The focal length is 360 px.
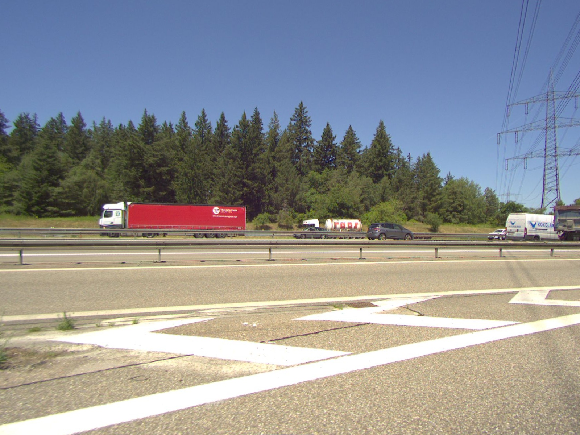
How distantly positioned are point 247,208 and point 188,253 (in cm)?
2973

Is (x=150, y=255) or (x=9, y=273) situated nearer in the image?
(x=9, y=273)

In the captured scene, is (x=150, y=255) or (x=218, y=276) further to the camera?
(x=150, y=255)

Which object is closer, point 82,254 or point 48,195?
point 82,254

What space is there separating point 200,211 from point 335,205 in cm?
4221

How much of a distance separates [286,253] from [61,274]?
371 inches

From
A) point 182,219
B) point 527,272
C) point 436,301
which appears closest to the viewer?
point 436,301

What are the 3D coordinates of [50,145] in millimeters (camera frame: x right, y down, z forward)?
(-52881, -15280, 78145)

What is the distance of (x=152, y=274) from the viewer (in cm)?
875

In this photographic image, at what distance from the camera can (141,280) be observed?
7.87 m

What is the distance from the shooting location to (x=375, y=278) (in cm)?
881

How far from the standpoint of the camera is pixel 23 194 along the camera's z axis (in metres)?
74.5

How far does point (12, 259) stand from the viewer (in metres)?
12.1

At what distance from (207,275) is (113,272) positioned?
2540 millimetres

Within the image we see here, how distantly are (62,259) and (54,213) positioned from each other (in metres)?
76.5

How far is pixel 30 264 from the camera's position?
10.0 m

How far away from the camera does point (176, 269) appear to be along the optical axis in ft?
31.0

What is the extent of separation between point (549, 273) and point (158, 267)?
11.5 m

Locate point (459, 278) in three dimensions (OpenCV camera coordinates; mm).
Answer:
(4352, 1507, 9243)

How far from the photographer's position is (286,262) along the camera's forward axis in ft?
38.3

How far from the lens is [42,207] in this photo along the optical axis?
7591cm

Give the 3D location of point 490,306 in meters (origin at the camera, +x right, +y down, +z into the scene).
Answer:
(3.42, 1.45, 6.12)

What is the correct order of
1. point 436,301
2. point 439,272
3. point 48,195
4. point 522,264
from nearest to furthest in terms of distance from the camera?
point 436,301, point 439,272, point 522,264, point 48,195
